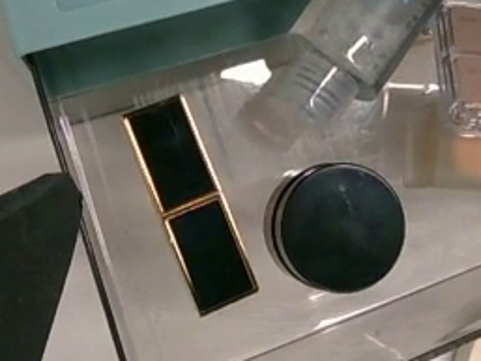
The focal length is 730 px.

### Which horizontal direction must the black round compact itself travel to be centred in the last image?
Left.

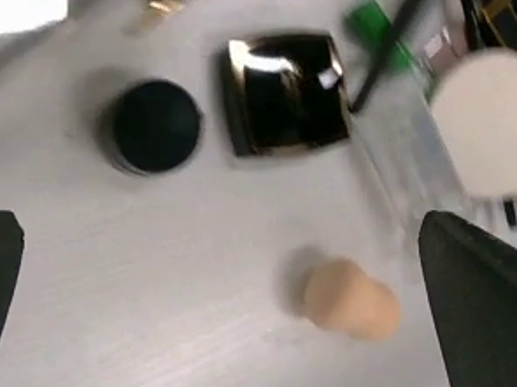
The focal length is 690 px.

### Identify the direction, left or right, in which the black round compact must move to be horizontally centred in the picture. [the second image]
Right.

